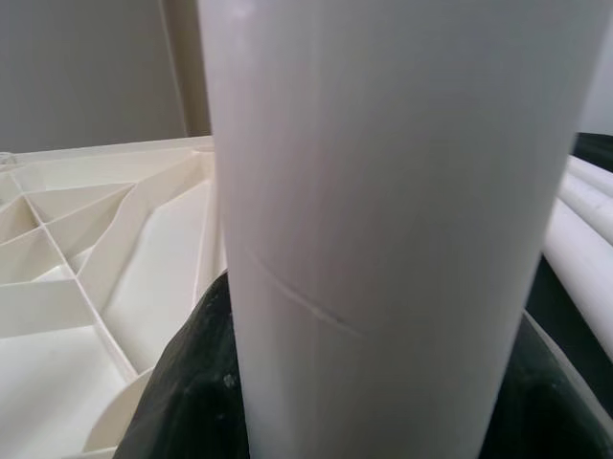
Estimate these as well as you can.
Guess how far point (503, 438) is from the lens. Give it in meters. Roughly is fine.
I'd say 0.06 meters.
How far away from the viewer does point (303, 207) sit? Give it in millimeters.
About 53 millimeters from the camera.
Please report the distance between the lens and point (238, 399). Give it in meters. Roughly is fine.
About 0.06 meters.
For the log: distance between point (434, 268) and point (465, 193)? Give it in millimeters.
roughly 11 millimeters
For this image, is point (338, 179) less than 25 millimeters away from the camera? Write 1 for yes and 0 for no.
0
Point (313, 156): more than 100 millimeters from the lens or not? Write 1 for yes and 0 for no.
0
